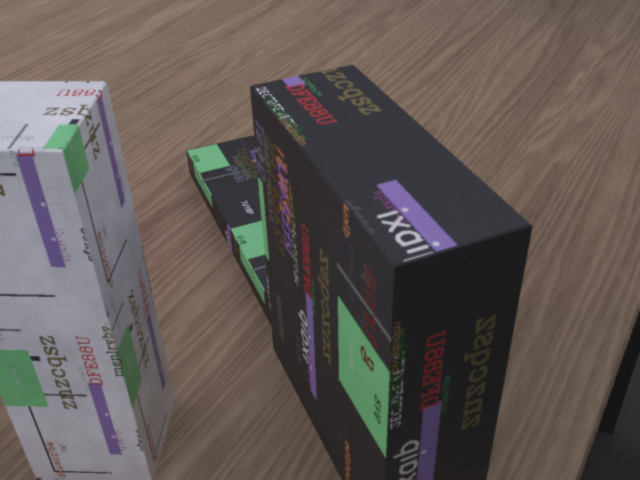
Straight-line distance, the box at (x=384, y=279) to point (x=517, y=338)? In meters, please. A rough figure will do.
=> 0.26 meters
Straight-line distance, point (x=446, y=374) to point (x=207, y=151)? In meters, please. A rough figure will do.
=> 0.41 meters
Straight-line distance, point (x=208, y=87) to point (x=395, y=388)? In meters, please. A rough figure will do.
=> 0.60 meters
